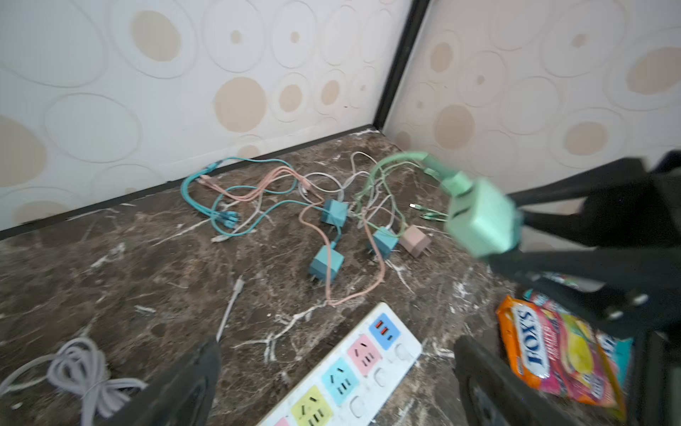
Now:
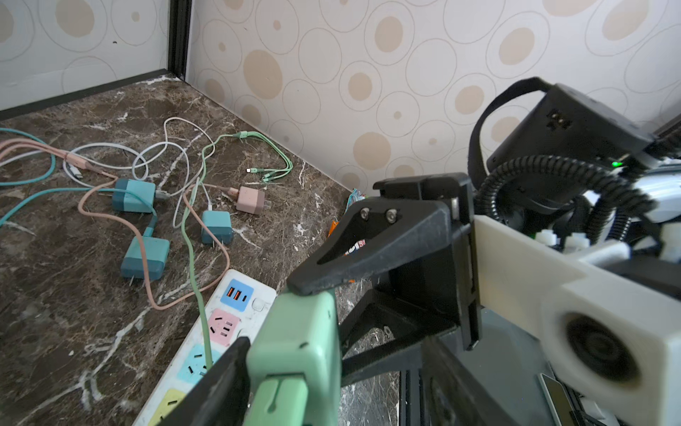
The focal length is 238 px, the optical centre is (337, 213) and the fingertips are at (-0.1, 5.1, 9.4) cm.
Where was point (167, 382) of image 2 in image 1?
[313, 378]
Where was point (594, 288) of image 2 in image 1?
out of view
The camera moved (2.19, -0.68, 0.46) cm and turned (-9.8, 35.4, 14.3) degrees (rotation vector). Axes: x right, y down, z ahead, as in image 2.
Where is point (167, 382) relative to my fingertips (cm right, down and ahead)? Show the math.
In image 1: (313, 378)
Lens distortion: small, but non-square pixels can throw off triangulation
Estimated depth: about 24.3 cm
Right of the camera: about -17.4 cm
Down from the camera: about 16.1 cm
From the fingertips = (right, down, depth) - fingertips = (-17.4, 16.1, 24.3) - (-0.1, 5.1, 9.4) = (-17.3, 11.0, 14.9) cm
If I closed now, would that point be between the fingertips? no
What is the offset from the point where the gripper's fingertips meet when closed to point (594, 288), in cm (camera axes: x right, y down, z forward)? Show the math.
In image 1: out of view, so can't triangulate
Estimated depth: about 7.9 cm
Right of the camera: about 8.6 cm
Down from the camera: about 2.3 cm
From the fingertips = (right, down, depth) - fingertips = (8.6, 2.3, 7.9) - (-0.1, 5.1, 9.4) = (8.7, -2.8, -1.5) cm
If I closed now, would that point be between the fingertips? no
